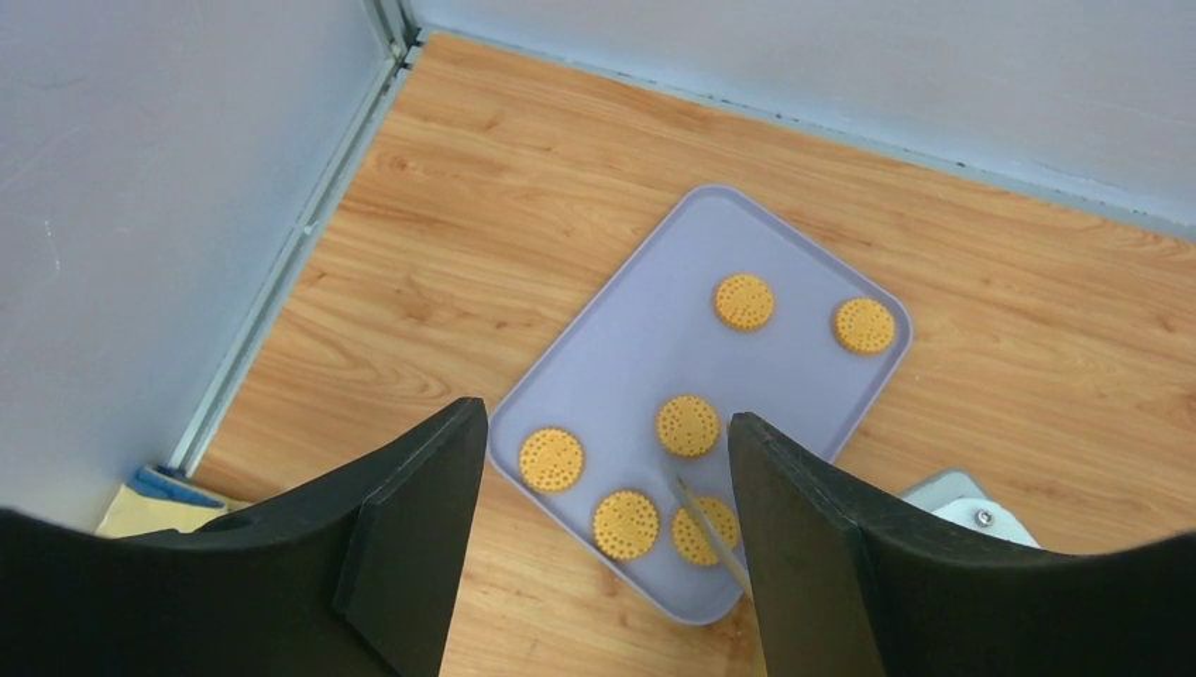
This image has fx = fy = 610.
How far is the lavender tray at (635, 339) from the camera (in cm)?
49.8
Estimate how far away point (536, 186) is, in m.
0.539
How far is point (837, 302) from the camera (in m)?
0.503
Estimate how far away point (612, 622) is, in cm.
42.4
